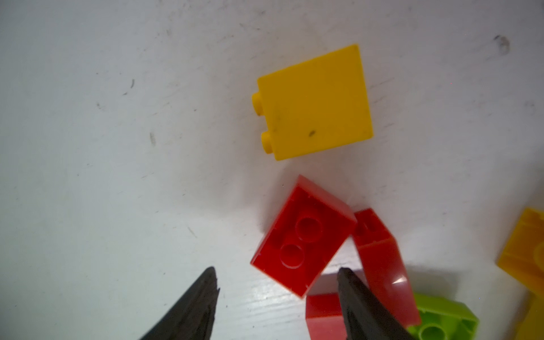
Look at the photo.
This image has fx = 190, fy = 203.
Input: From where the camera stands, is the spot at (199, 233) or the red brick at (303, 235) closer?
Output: That would be the red brick at (303, 235).
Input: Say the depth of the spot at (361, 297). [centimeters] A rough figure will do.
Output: I'd say 7 cm.
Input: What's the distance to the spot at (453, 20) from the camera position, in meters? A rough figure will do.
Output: About 0.09 m.
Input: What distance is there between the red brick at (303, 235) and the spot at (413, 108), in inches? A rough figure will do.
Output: Around 3 in, point to point.
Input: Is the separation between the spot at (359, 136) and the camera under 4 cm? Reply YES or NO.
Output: NO
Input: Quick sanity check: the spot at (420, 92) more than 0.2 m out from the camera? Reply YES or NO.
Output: NO
